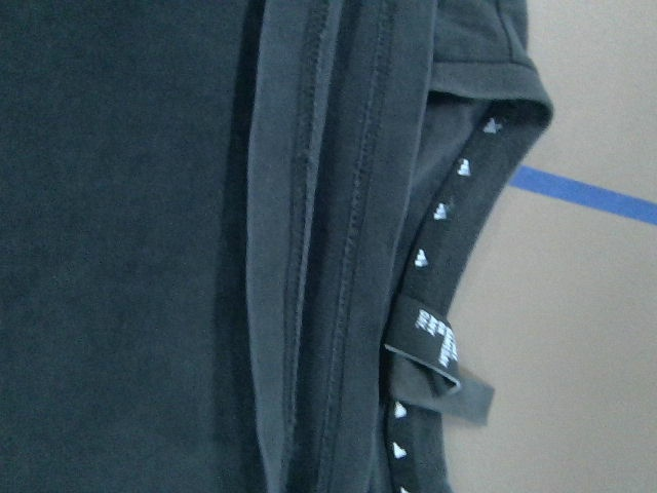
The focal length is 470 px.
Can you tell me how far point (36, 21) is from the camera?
15.1 cm

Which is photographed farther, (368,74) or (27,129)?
(368,74)

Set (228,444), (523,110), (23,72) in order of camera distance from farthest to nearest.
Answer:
(523,110) > (228,444) > (23,72)

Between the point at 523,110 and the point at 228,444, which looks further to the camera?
the point at 523,110

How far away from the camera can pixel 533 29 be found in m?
0.20

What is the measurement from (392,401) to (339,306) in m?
0.04

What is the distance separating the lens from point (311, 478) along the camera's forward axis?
0.574 feet

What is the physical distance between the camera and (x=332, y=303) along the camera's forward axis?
0.580ft

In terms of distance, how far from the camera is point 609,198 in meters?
0.21

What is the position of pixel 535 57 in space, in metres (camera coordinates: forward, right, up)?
(0.199, 0.086, 0.079)

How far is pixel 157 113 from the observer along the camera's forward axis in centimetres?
16.0

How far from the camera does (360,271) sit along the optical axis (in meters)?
0.18

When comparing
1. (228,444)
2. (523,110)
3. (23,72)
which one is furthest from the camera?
(523,110)

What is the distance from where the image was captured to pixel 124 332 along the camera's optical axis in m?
0.16

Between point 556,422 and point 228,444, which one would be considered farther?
point 556,422

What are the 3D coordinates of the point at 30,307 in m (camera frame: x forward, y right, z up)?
(0.152, -0.096, -0.020)

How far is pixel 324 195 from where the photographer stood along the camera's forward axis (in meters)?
0.17

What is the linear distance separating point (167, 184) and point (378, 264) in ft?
0.27

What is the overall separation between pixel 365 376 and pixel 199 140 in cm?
10.5

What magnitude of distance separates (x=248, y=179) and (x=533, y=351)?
0.14m

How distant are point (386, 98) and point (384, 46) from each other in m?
0.02

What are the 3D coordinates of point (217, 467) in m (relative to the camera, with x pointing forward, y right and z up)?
(0.169, -0.040, -0.079)

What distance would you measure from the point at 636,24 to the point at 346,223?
0.16 m
